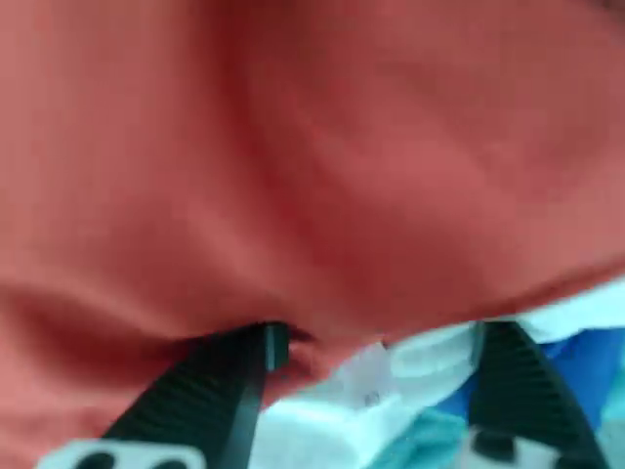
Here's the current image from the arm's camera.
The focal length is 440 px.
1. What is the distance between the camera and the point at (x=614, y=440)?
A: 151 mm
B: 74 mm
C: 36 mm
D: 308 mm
A
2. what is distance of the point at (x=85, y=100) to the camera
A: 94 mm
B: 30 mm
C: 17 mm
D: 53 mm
A
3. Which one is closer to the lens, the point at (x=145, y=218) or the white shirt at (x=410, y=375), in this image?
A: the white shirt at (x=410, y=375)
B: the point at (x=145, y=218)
B
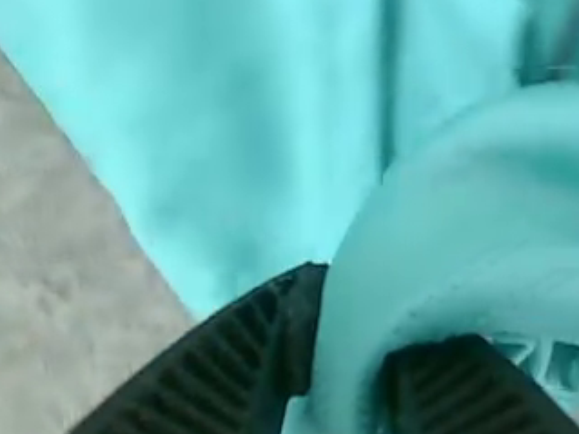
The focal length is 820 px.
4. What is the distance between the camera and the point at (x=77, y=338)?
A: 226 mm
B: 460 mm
A
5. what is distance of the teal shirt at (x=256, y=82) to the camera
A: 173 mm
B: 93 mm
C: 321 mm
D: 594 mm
A
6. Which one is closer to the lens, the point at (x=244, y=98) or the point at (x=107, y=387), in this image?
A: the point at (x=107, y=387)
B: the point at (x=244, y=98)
B
